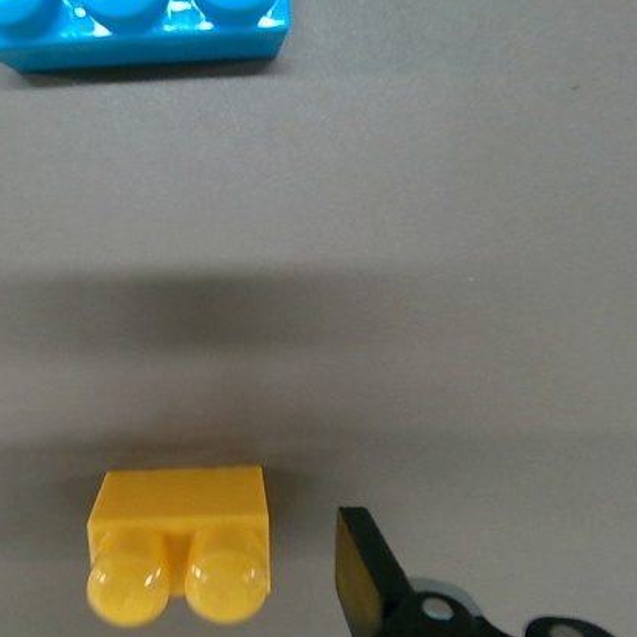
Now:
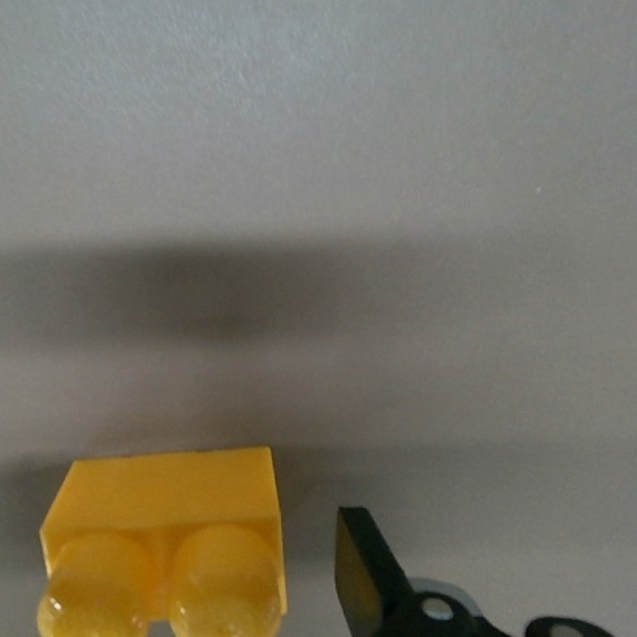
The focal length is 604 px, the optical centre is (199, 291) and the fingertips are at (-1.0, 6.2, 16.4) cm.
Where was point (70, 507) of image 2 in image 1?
[108, 506]
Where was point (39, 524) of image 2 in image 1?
[85, 518]
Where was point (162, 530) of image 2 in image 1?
[179, 527]
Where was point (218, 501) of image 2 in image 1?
[221, 506]
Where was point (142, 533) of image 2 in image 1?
[163, 528]
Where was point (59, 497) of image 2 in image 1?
[99, 498]
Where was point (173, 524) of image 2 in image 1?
[187, 522]
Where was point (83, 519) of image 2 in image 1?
[118, 516]
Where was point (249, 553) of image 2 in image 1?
[244, 545]
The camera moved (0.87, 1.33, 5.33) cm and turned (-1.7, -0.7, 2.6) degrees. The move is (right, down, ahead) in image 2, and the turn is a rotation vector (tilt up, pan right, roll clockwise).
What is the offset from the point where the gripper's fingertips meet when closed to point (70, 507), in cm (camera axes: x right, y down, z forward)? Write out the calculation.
Same point in image 1: (108, 506)
Lens distortion: small
Corrected for the turn = (108, 506) rotated by (1.7, 0.7, -2.6) degrees = (126, 489)
Parallax in x = 126 - 70 = 56 px
Pixels from centre = 126 - 199 = -73 px
Depth = (focal length × move right - pixels from centre × move ahead) / parallax = (604 × 0.87 - (-73) × 5.33) / 56 = (525.48 - (-389.09)) / 56 = 914.57 / 56 = 16.3 cm
Right of the camera = (x - centre x) × depth / focal length = (70 - 199) × 16.3 / 604 = -3.5 cm
Down from the camera = (y - centre y) × depth / focal length = (507 - 291) × 16.3 / 604 = 5.8 cm
From the fingertips = (right, down, depth) - fingertips = (-3.5, 5.8, 16.3) - (-1.0, 6.2, 16.4) = (-2.5, -0.4, -0.1) cm
Between the fingers? maybe
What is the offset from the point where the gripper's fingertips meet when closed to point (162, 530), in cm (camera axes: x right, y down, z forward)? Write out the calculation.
Same point in image 1: (179, 527)
Lens distortion: small
Corrected for the turn = (179, 527) rotated by (1.7, 0.7, -2.6) degrees = (197, 507)
Parallax in x = 197 - 162 = 35 px
Pixels from centre = 197 - 199 = -2 px
Depth = (focal length × move right - pixels from centre × move ahead) / parallax = (604 × 0.87 - (-2) × 5.33) / 35 = (525.48 - (-10.66)) / 35 = 536.14 / 35 = 15.3 cm
Right of the camera = (x - centre x) × depth / focal length = (162 - 199) × 15.3 / 604 = -0.9 cm
Down from the camera = (y - centre y) × depth / focal length = (530 - 291) × 15.3 / 604 = 6.1 cm
From the fingertips = (right, down, depth) - fingertips = (-0.9, 6.1, 15.3) - (-1.0, 6.2, 16.4) = (0.1, -0.1, -1.1) cm
Between the fingers? yes
